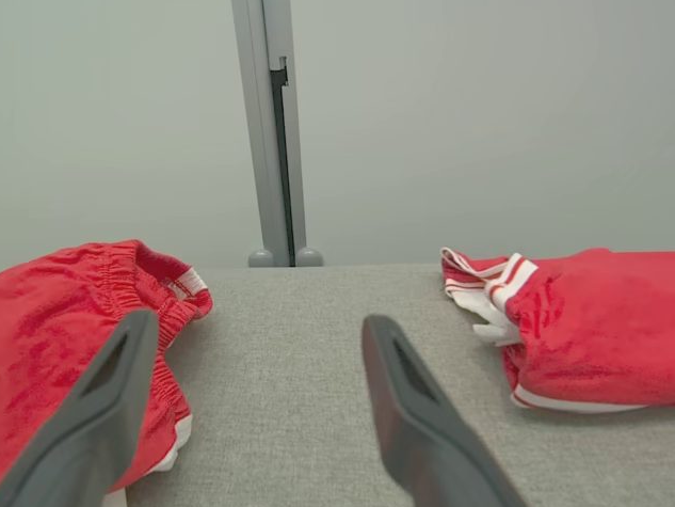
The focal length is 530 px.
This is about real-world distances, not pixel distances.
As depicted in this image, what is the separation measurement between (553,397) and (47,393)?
0.801 ft

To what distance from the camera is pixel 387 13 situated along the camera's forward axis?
62.4 centimetres

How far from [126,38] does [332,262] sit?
39.8cm

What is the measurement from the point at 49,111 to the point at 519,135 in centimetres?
61.1

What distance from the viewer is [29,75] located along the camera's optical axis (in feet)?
2.158

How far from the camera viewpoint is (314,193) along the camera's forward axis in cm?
72.5

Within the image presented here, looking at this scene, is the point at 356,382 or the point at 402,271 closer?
the point at 356,382

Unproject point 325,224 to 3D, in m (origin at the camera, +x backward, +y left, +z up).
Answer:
(-0.746, 0.018, 0.041)

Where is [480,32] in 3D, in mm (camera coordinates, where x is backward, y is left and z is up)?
(-632, -157, 247)

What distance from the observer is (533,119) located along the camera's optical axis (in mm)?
671

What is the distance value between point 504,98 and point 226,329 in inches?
18.44

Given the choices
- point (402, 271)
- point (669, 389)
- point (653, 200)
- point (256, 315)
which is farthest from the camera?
point (653, 200)

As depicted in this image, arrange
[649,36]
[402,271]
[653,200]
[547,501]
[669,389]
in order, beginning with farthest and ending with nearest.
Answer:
1. [653,200]
2. [649,36]
3. [402,271]
4. [669,389]
5. [547,501]

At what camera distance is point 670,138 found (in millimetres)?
675

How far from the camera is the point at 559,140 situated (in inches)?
26.86

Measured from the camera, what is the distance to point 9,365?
221 millimetres

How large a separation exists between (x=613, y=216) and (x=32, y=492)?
0.772 m

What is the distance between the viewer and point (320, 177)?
28.16 inches

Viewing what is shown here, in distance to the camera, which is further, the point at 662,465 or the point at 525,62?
the point at 525,62

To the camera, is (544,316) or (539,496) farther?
(544,316)

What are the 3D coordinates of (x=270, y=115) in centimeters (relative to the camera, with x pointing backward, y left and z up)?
(-68.4, 8.8, 17.8)

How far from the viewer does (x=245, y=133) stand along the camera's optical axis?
68.9 centimetres

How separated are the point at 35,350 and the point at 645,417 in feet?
1.016
